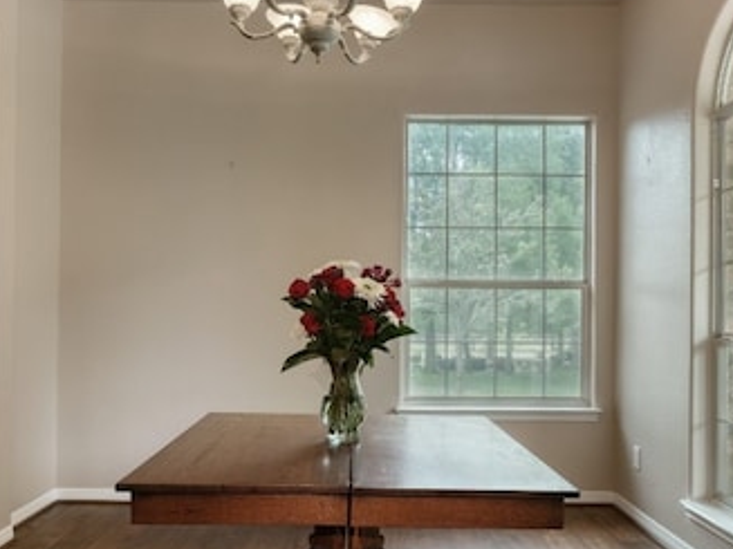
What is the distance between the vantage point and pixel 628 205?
4.10m

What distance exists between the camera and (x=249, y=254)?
425cm

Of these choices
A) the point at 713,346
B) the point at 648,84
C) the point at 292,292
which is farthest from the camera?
the point at 648,84

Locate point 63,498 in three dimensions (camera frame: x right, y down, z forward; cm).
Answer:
(-175, 130, 417)

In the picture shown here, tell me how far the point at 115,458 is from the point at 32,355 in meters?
0.77

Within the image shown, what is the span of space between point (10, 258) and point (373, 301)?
85.3 inches

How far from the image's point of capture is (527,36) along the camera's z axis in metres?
4.35

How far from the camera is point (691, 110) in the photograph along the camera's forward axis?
3332 millimetres

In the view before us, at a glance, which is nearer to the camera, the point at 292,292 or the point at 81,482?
the point at 292,292

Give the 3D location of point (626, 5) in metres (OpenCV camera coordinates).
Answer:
(1.49, -1.53, 4.21)

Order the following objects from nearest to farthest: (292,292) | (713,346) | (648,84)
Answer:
(292,292) < (713,346) < (648,84)

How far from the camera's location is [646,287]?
12.5 feet

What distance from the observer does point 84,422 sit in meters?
4.20

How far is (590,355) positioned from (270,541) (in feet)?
6.98

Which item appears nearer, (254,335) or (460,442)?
(460,442)

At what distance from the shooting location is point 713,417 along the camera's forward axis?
3219 millimetres

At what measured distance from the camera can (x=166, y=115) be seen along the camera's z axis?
4283 mm

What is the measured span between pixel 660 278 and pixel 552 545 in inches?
55.9

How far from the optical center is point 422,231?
4.33 meters

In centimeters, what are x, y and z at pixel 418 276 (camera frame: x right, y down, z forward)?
(31, 2, 431)

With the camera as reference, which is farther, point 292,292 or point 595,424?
point 595,424

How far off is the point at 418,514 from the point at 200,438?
0.90 m

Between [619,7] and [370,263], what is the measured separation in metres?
2.09
